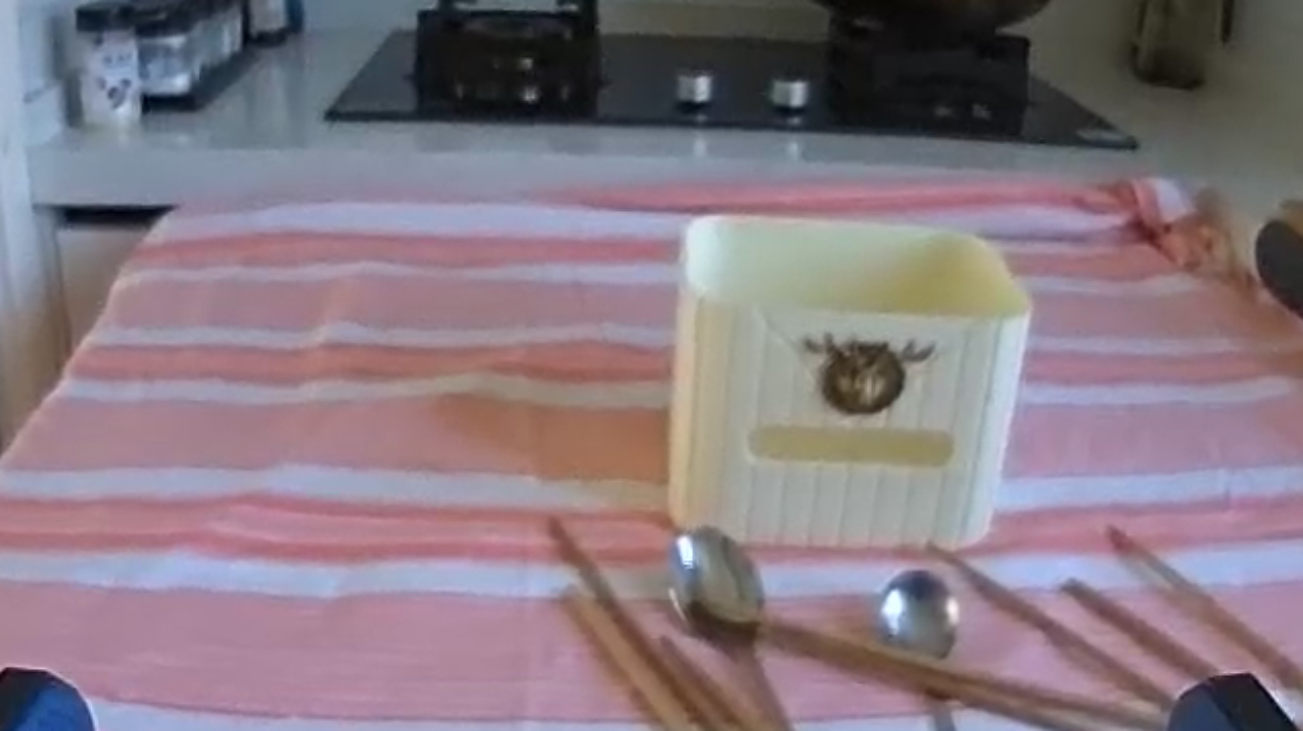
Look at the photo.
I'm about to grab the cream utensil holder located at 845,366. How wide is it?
~16 cm
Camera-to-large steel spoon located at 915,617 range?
~53 cm
